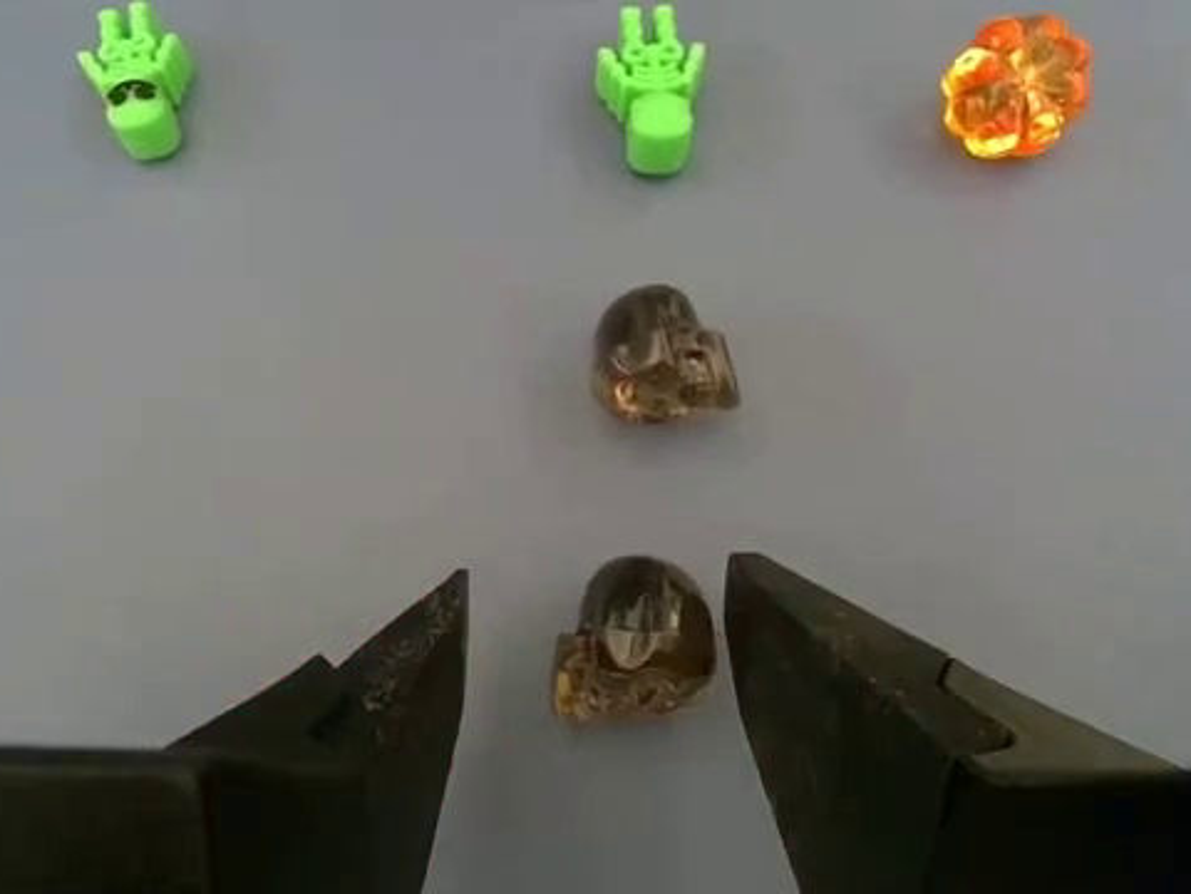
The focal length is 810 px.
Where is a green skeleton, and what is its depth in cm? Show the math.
Location: (137, 70)
Opposite edges: (105, 98), (187, 57)
Apparent size = √((187 - 105)² + (98 - 57)²) = 92 px
True size ≈ 1.9 cm
Distance from the camera = focal length × true size / apparent size = 810 × 1.9 / 92 = 16.7 cm
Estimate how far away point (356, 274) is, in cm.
14.5
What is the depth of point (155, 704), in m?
0.12
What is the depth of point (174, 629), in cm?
12.2
